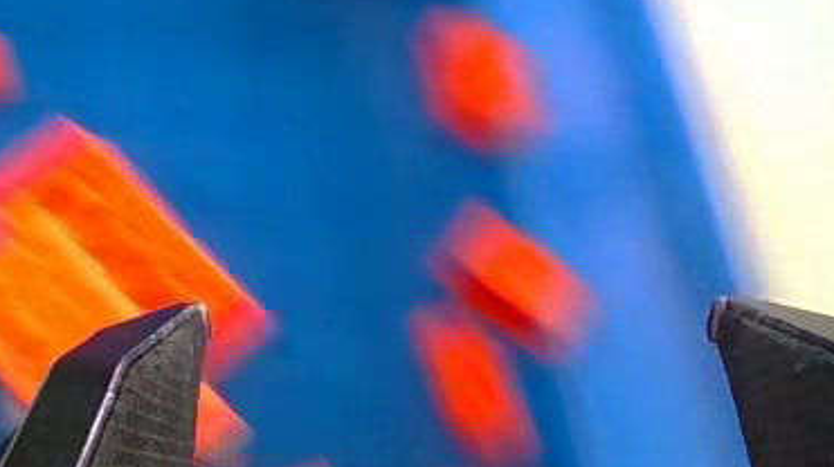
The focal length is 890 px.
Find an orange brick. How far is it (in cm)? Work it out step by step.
Location: (495, 268)
Opposite edges: (448, 235), (581, 330)
Size in pixels = √((581 − 448)² + (330 − 235)²) = 163 px
True size ≈ 3.8 cm
Depth = focal length × true size ÷ size in pixels = 890 × 3.8 ÷ 163 = 20.7 cm
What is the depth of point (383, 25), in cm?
23.5
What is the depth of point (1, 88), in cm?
19.1
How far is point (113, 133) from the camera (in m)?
0.197
